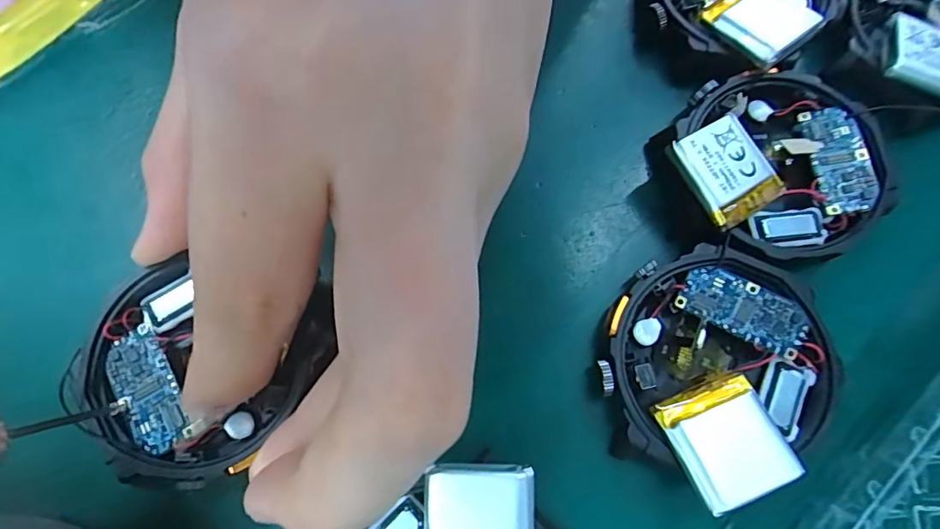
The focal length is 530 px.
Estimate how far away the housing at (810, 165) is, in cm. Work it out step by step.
Endpoints: (668, 145), (884, 145)
Physical span ≈ 5.1 cm
Span in the image = 884 - 668 = 216 px
Depth = focal length * physical span / span in the image = 530 * 5.1 / 216 = 12.5 cm
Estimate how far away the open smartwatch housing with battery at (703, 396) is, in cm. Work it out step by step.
Endpoints: (717, 246), (717, 517)
Physical span ≈ 5.8 cm
Span in the image = 517 - 246 = 271 px
Depth = focal length * physical span / span in the image = 530 * 5.8 / 271 = 11.3 cm
